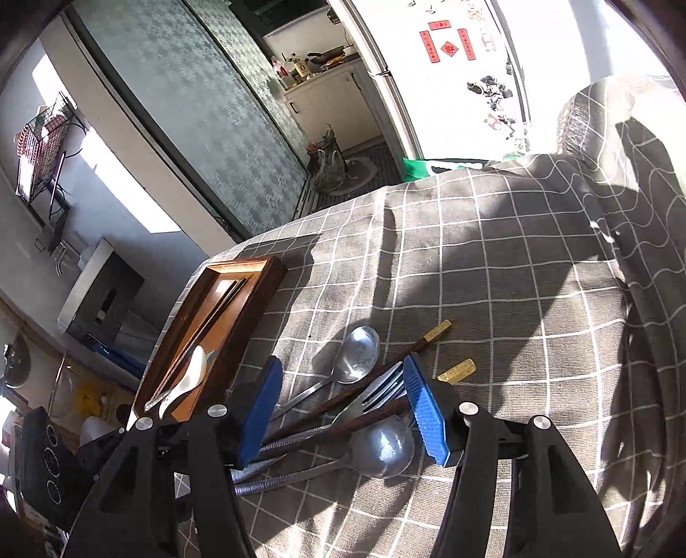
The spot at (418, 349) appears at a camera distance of 180 mm.
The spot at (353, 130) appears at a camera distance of 1744 mm.
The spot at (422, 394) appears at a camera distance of 91 mm.
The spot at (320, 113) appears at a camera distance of 1638 mm.
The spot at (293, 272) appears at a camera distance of 315 mm.
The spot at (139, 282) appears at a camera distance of 823 mm.
